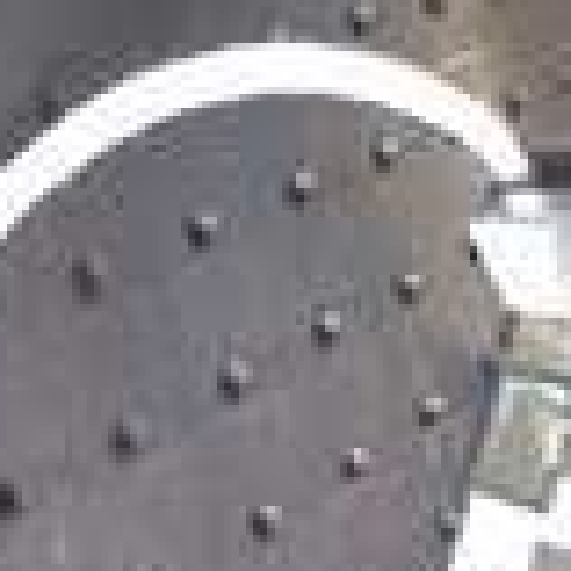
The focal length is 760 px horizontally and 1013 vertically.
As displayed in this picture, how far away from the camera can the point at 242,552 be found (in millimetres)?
160

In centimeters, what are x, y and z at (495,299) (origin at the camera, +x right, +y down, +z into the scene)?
(5.6, 0.3, 19.9)

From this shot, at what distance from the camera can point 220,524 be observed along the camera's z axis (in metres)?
0.16

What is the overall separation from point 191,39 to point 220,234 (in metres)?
0.03

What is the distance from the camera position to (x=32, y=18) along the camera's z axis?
0.441ft

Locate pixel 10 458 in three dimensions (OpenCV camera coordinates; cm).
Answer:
(-5.1, 2.4, 13.5)

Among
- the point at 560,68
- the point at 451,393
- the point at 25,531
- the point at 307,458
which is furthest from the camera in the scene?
the point at 560,68

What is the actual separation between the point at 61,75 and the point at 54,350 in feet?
0.13

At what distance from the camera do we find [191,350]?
15.4 cm

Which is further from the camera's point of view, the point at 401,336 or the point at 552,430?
the point at 552,430

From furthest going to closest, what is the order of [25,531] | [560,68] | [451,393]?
[560,68] > [451,393] > [25,531]

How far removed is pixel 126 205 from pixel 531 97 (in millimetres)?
121

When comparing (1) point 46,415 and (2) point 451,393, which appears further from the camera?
(2) point 451,393

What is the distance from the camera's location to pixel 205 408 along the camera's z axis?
156mm

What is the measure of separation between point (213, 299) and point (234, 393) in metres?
0.02

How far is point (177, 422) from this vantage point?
152mm

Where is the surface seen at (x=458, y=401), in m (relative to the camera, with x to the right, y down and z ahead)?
(0.045, 0.023, 0.193)

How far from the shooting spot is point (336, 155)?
171 millimetres

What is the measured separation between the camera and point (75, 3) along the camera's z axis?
0.14 metres

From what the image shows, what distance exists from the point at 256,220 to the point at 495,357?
78mm

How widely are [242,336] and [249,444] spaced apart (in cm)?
1.8

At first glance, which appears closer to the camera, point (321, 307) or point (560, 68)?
point (321, 307)

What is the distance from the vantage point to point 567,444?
21.7cm
